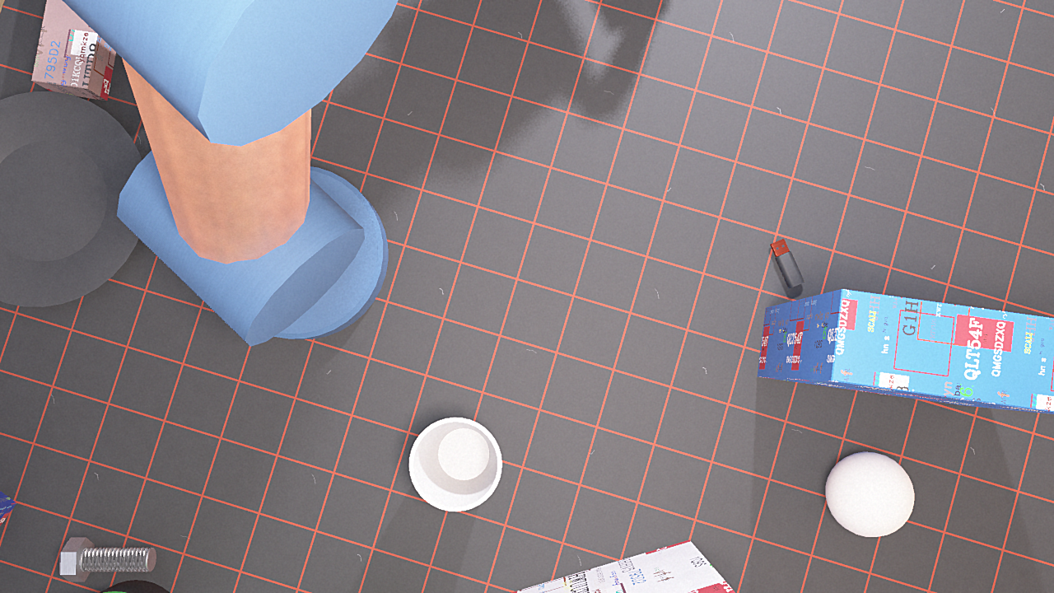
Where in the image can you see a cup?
(455, 464)

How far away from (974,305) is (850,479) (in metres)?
0.195

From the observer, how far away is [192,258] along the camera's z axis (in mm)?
589

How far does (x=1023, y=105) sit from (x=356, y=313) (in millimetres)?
595

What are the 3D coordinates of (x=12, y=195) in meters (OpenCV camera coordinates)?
(-0.441, -0.086, 0.802)

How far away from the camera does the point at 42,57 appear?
77.7cm

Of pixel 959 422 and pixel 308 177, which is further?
pixel 959 422

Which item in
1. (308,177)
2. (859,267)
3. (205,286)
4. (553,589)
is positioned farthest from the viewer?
(859,267)

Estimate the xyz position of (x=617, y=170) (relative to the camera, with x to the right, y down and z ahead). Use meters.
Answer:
(0.078, -0.108, 0.803)

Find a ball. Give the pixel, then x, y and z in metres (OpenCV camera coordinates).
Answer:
[869, 494], at (0.263, 0.152, 0.717)

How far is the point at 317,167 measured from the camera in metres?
0.774

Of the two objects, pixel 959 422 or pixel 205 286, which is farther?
pixel 959 422

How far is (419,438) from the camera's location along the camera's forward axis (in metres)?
0.705

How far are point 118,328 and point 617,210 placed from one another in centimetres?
43.8

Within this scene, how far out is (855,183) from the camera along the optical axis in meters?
0.800

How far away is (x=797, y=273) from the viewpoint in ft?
2.575

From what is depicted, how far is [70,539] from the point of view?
76.7 cm

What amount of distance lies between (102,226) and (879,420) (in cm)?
67.8

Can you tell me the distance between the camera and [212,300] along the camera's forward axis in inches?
23.66
